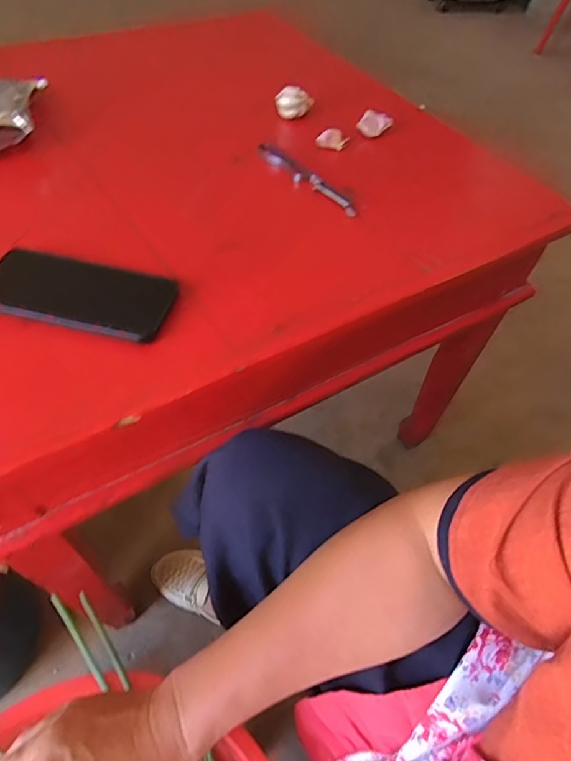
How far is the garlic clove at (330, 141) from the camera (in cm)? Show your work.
Opposite edges: (315, 139), (349, 139)
True size ≈ 4.3 cm
Apparent size = 349 − 315 = 34 px
Focal length ≈ 490 px
Distance from the camera = focal length × true size / apparent size = 490 × 4.3 / 34 = 62.0 cm
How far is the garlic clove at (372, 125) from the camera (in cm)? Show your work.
Opposite edges: (365, 111), (390, 128)
True size ≈ 4.1 cm
Apparent size = √((390 − 365)² + (128 − 111)²) = 30 px
Distance from the camera = focal length × true size / apparent size = 490 × 4.1 / 30 = 67.0 cm
